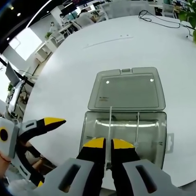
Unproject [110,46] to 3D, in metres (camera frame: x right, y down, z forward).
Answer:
(0.048, -0.236, 0.342)

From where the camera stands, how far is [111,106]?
7.20 inches

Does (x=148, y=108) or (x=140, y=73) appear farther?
(x=140, y=73)

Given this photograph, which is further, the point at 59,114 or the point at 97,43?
the point at 97,43

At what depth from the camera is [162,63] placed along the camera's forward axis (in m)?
0.200

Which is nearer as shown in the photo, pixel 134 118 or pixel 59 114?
pixel 134 118

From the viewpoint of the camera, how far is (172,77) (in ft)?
0.551

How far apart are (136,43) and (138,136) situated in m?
0.348

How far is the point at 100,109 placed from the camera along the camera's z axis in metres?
0.191

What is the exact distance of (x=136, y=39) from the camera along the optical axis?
30.0 centimetres

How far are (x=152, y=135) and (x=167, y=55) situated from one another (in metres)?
0.266

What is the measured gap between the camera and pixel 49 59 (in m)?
0.688

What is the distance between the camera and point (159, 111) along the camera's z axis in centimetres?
12.6

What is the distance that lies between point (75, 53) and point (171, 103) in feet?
1.665

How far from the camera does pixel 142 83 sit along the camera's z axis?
18.1cm

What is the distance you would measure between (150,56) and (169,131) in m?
0.241

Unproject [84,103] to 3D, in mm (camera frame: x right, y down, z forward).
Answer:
(-41, 17, 255)

